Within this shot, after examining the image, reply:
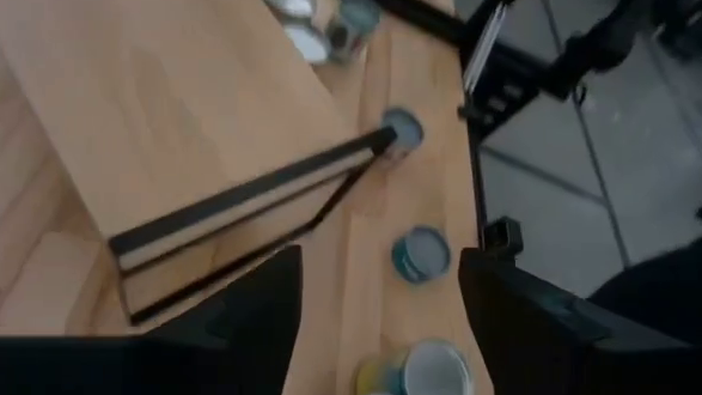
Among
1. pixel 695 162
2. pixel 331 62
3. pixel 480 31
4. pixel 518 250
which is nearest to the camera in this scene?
pixel 518 250

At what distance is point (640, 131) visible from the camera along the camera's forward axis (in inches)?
126.63

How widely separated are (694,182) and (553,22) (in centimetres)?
179.0

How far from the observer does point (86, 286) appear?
315 mm

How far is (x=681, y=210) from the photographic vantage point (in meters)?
2.835

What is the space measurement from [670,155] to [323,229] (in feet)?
12.999

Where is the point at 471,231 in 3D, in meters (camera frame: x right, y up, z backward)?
(0.168, -0.047, -0.536)

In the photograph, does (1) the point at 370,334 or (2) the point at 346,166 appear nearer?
(2) the point at 346,166

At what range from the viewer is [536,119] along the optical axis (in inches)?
100.56

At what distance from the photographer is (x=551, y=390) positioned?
0.221ft

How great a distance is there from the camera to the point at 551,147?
2.475 m

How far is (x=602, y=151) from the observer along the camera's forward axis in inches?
108.26

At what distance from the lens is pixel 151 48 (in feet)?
0.876

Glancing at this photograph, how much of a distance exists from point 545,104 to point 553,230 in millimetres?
1095

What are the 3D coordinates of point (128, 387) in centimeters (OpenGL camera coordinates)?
(-2.0, -1.7, -3.5)

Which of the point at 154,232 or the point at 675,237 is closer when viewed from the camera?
the point at 154,232

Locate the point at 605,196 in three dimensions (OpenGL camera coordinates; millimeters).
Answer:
(1654, 4, -2480)

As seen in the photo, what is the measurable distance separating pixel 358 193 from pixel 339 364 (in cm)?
20.0

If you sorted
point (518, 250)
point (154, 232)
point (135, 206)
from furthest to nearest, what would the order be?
point (518, 250)
point (135, 206)
point (154, 232)

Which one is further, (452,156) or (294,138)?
(452,156)

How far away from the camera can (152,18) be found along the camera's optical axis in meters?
0.281

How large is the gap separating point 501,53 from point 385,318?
0.631m

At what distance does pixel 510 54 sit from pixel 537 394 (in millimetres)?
858
